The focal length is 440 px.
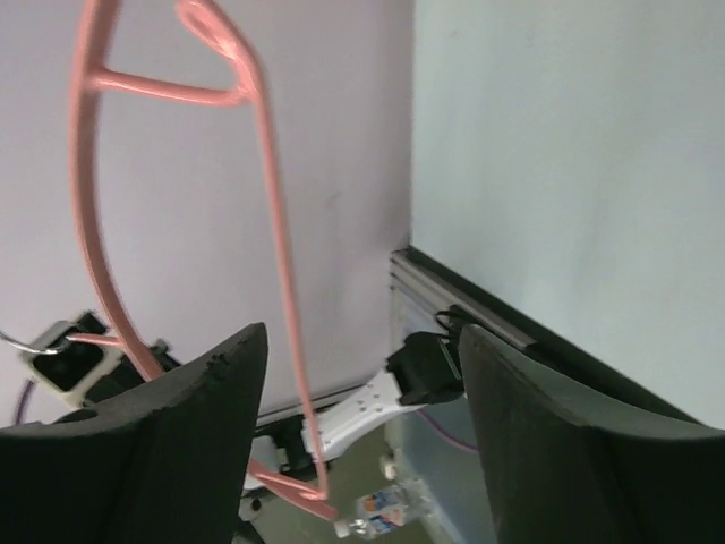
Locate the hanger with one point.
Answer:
(88,223)

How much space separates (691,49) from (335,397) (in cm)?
82.3

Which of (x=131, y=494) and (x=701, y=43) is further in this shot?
(x=701, y=43)

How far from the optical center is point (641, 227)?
388mm

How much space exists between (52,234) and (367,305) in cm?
54.2

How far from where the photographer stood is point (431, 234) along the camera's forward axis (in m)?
0.726

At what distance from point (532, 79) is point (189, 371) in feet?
1.591

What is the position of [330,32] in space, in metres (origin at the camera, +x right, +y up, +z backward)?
(-0.057, 0.371, -0.673)

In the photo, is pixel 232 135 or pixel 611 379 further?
pixel 232 135

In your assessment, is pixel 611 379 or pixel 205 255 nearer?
pixel 611 379

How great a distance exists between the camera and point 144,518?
0.069 meters

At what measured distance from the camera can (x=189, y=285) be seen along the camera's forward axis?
2.403 feet

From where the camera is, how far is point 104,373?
34.6cm

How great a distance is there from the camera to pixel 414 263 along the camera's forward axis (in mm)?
810

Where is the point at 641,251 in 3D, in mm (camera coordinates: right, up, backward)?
(245, 21, -392)

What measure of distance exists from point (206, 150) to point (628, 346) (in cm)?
60.6

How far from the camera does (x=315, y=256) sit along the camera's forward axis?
812 millimetres

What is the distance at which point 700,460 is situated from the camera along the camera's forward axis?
4.5cm
